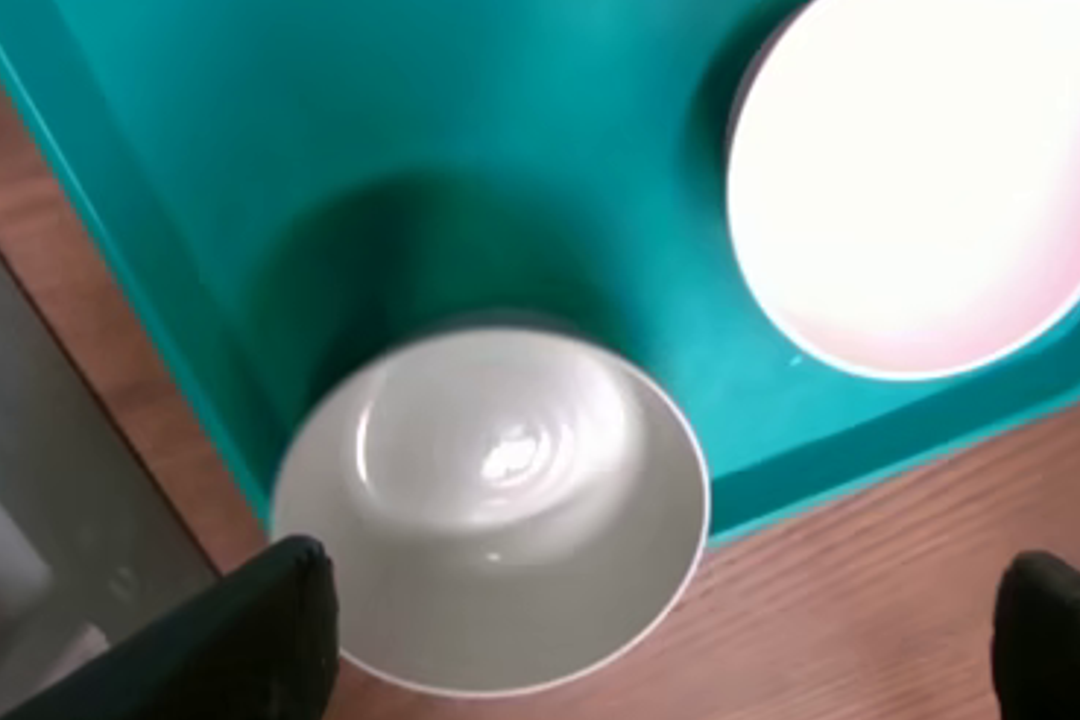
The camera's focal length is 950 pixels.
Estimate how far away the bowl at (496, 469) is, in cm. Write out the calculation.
Real span ~ 11.2 cm
Edge pixels: (406, 347), (590, 670)
Span in the image = sqrt((590 - 406)**2 + (670 - 347)**2) = 372 px
Depth = focal length * real span / span in the image = 950 * 11.2 / 372 = 28.6 cm
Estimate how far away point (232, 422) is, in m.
0.28
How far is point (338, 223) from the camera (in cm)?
27.8
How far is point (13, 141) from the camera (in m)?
0.26
